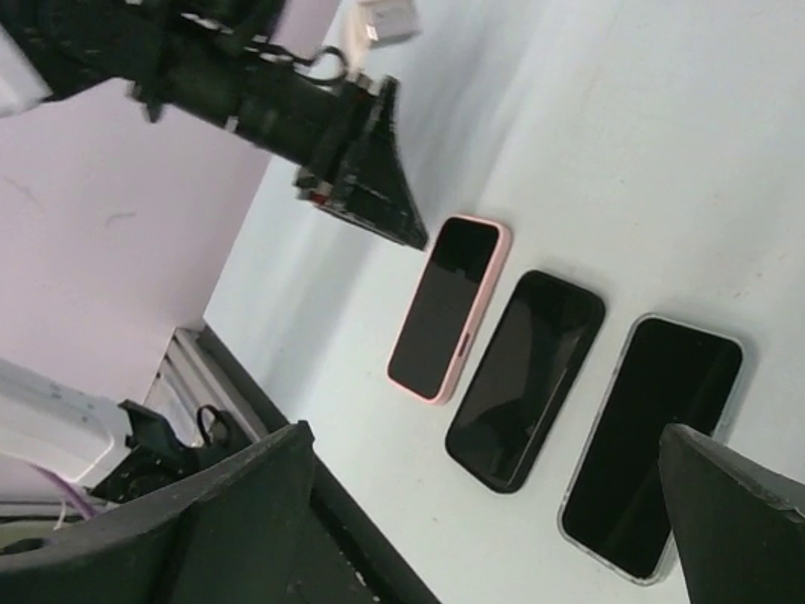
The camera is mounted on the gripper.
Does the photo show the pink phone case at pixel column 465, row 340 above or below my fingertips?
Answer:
above
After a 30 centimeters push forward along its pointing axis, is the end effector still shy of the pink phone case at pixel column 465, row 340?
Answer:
no
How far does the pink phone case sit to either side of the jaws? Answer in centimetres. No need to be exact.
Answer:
2 centimeters to the left
